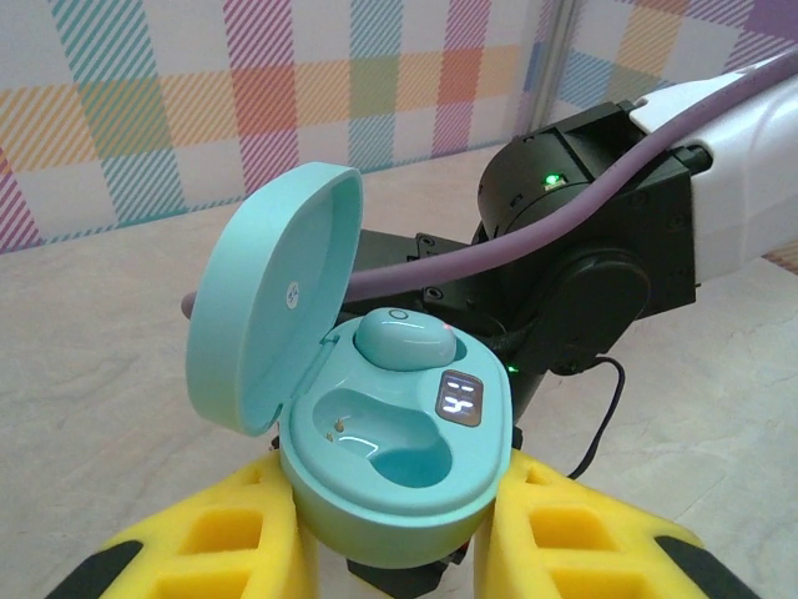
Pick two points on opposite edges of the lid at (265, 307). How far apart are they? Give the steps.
True span: about 4.7 cm
Edge pixels: (222, 424), (319, 162)
Apparent span = sqrt((319 - 222)^2 + (424 - 162)^2) = 279 px
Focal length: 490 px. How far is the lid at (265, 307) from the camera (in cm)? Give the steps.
Distance = focal length * true span / apparent span = 490 * 4.7 / 279 = 8.3 cm
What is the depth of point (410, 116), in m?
0.820
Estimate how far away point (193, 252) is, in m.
0.589
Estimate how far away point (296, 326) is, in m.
0.098
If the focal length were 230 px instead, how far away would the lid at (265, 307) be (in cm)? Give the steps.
Distance = focal length * true span / apparent span = 230 * 4.7 / 279 = 3.9 cm
